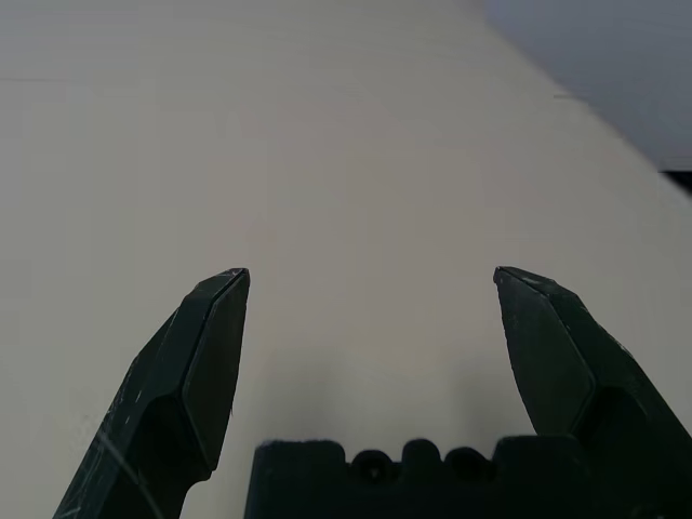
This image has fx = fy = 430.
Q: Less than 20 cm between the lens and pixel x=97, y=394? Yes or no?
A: Yes
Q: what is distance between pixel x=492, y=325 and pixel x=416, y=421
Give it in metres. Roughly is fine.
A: Just about 0.06 m.
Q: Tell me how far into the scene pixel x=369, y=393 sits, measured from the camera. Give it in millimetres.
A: The camera is 170 mm from pixel x=369, y=393.
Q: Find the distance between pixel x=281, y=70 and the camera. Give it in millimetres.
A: Roughly 410 mm from the viewpoint.
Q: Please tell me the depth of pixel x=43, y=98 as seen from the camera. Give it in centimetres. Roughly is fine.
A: I'd say 33 cm.
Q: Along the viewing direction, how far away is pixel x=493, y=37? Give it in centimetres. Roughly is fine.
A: 56 cm.
